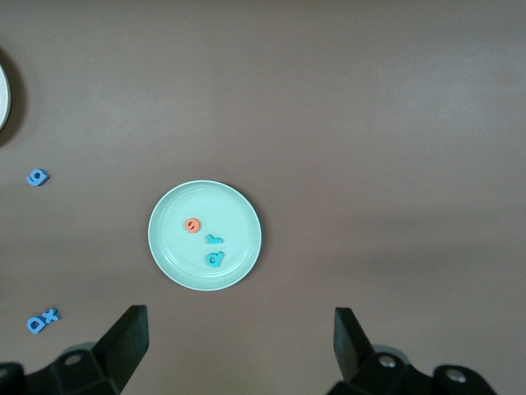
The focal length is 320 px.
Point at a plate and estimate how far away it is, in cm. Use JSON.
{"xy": [209, 258], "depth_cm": 57.6}
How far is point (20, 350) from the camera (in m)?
0.619
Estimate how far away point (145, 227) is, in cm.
57.9
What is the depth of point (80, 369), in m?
0.100
